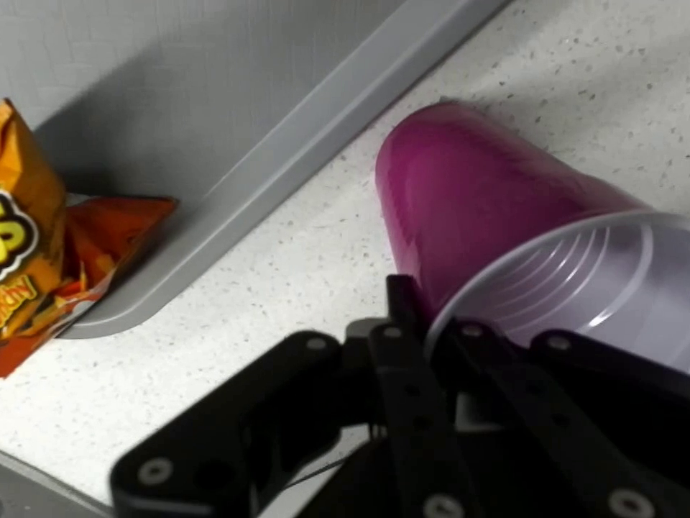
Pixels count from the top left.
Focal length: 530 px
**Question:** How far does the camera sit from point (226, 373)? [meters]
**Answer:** Roughly 0.294 m from the viewpoint.

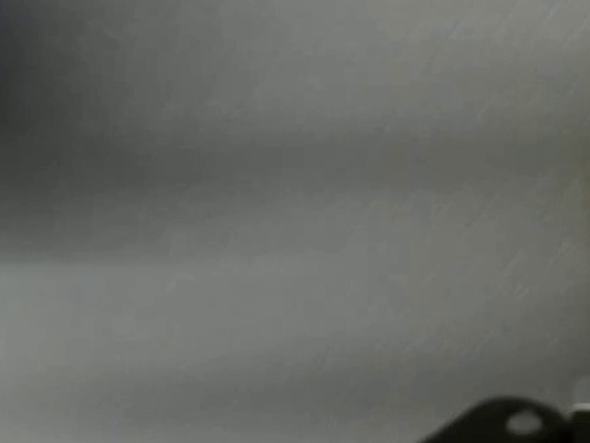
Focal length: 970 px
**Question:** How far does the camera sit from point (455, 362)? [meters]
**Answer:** Roughly 0.267 m from the viewpoint.

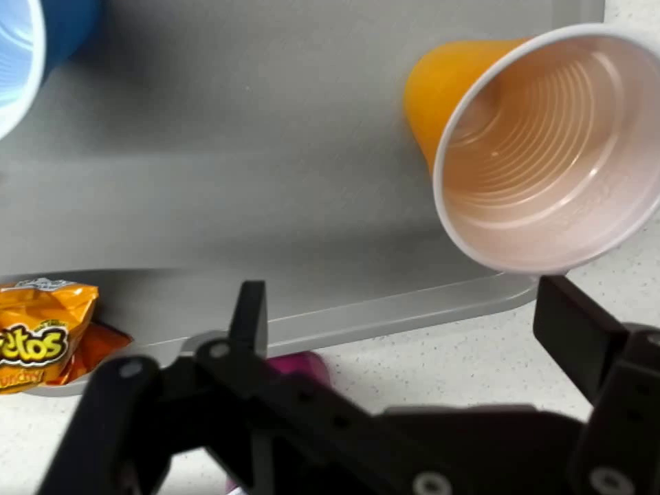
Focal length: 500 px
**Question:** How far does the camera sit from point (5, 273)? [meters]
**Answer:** Roughly 0.307 m from the viewpoint.

